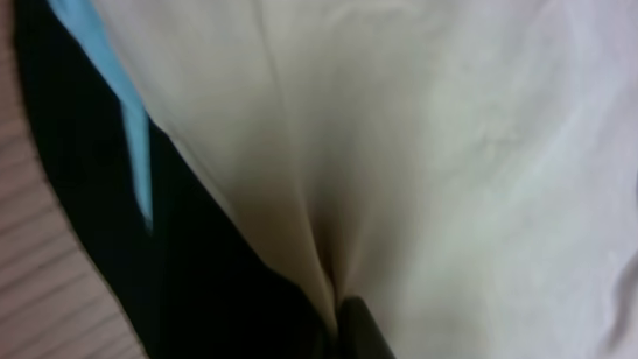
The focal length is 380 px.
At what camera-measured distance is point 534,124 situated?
211mm

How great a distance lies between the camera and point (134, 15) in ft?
0.541

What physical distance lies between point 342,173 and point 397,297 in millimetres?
67

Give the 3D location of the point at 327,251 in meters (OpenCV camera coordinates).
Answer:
(0.004, 0.034, 0.178)

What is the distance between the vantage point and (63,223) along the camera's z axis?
16.2 centimetres

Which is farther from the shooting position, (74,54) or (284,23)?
(284,23)

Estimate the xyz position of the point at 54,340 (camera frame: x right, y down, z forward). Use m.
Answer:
(-0.107, 0.066, 0.157)

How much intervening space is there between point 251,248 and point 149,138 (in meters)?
0.065

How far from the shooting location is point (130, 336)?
0.163 m

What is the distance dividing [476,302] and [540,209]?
65 mm

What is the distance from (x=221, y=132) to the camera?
175mm

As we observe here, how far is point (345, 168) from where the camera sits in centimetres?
18.7

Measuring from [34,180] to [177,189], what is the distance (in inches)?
2.26

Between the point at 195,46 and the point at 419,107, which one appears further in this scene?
the point at 419,107

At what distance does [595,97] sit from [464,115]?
0.090 meters

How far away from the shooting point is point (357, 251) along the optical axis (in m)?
0.182

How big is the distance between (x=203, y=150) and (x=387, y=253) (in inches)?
3.93

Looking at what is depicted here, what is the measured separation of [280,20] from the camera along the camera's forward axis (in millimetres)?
182

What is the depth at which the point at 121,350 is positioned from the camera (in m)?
0.161

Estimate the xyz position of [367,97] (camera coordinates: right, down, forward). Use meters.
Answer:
(0.025, -0.042, 0.192)
